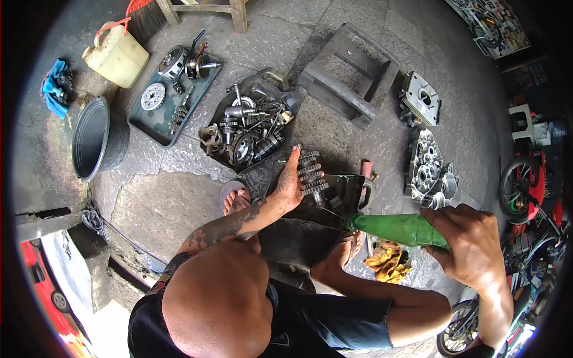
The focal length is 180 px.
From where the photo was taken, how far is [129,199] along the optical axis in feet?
1.604

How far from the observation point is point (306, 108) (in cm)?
57.9

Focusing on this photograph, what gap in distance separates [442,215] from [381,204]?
0.474 metres

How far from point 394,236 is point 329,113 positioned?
18.71 inches

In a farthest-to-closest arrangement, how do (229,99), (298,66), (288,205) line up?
(298,66), (229,99), (288,205)

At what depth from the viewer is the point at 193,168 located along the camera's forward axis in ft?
1.724

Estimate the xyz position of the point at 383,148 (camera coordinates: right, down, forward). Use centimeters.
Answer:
(32.9, -10.9, 62.5)

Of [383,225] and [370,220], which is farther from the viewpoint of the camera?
[370,220]

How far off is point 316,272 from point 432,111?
728mm

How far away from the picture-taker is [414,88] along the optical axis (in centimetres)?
51.6

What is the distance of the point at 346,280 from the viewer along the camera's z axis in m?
0.450

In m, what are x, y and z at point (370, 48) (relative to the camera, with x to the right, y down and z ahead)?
(0.332, -0.570, 0.609)

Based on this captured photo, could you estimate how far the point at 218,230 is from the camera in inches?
12.94

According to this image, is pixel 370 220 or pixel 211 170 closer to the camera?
pixel 370 220

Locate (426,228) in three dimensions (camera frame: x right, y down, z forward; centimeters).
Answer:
(17.0, 6.5, 18.9)

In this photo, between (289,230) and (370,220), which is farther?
(289,230)

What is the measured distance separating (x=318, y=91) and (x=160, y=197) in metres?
0.649

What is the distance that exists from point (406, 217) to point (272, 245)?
459 millimetres

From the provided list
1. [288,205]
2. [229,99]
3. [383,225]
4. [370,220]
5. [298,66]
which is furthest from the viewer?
[298,66]

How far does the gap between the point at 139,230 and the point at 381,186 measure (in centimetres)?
94.3

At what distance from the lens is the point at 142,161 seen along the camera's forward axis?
489mm

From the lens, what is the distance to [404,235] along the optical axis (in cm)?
21.2

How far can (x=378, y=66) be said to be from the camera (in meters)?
0.586
